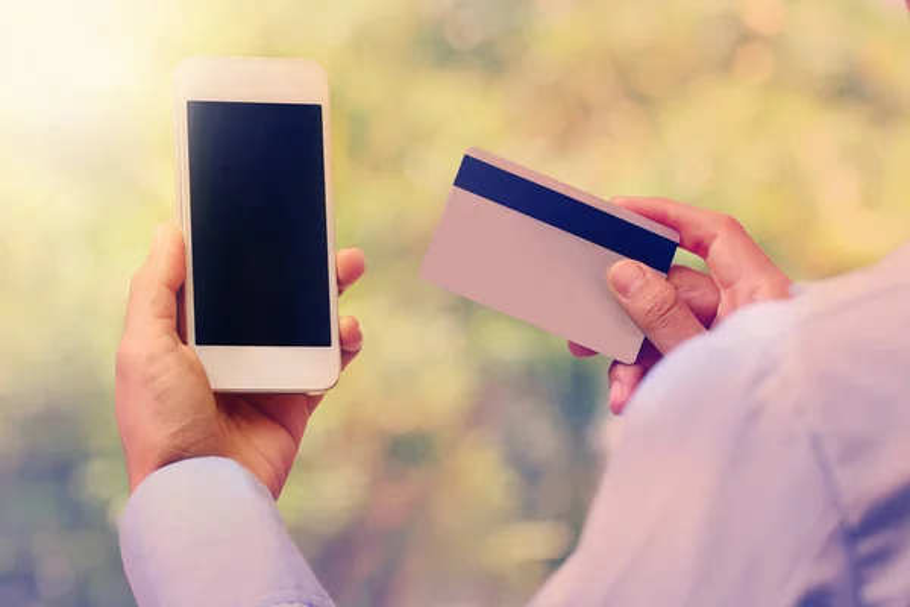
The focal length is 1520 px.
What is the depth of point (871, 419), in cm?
36.0
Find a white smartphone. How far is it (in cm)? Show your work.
Position in the image: (258, 225)
Edges: (246, 58), (270, 392)
Size in the image = sqrt((270 - 246)^2 + (392 - 58)^2) = 335 px
Physical size ≈ 12.3 cm
Distance from the camera = focal length * physical size / size in the image = 1520 * 12.3 / 335 = 55.8 cm
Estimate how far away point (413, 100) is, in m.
0.649
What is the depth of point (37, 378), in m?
0.612
